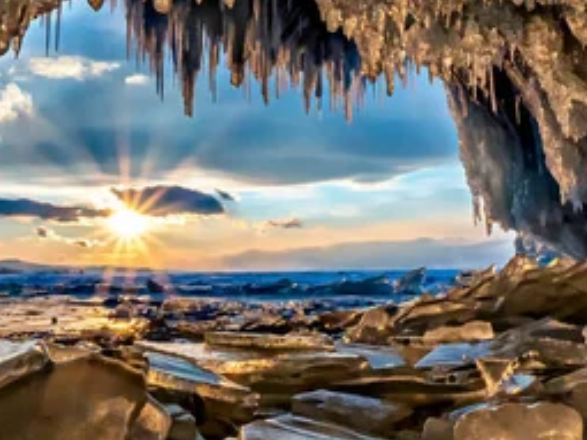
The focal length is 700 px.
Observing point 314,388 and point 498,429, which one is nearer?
point 498,429

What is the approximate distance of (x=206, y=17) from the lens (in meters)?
6.05

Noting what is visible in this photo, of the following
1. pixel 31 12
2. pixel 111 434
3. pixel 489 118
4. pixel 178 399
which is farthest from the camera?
pixel 489 118

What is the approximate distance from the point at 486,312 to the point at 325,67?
3.44 metres

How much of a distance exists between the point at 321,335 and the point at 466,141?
210 inches

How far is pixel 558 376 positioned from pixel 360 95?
5592 mm

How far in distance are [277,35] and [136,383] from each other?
17.2 ft

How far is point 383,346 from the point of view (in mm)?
3223

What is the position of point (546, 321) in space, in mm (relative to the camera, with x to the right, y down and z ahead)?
(1323, 518, 3670)

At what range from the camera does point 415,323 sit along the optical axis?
4.39 meters

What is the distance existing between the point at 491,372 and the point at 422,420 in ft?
1.61

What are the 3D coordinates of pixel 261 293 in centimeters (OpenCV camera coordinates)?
(-106, 244, 2424)

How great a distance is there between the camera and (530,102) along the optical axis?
6.83 meters

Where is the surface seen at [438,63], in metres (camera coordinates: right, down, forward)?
(1.17, -1.27, 5.51)

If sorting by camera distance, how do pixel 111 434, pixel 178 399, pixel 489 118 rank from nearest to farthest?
pixel 111 434
pixel 178 399
pixel 489 118

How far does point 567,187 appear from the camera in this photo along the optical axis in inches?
284

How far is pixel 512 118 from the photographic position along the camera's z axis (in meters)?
8.22

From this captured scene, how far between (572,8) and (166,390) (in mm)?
3480

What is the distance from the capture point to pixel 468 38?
4.85m

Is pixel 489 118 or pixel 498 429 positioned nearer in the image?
pixel 498 429

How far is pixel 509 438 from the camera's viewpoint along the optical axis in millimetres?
1382

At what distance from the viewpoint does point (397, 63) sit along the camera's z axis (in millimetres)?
5203

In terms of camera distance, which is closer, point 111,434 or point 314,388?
point 111,434
